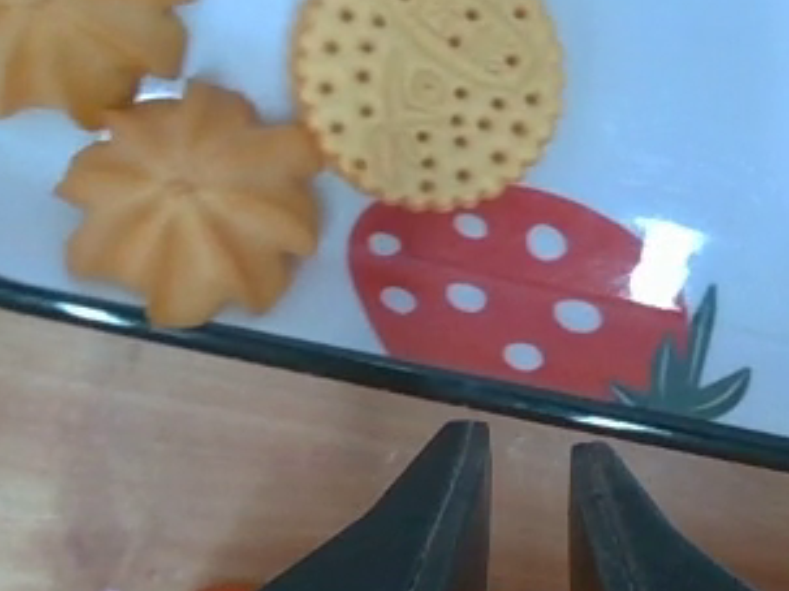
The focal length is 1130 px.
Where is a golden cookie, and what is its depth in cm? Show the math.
Position in the image: (425, 48)
Edges: (312, 131), (547, 13)
Size in the image = √((547 - 312)² + (131 - 13)²) = 263 px
Real size ≈ 4.6 cm
Depth = focal length · real size / size in the image = 1130 · 4.6 / 263 = 19.8 cm
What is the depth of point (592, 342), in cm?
21.7
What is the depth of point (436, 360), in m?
0.211
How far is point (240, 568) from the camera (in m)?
0.217
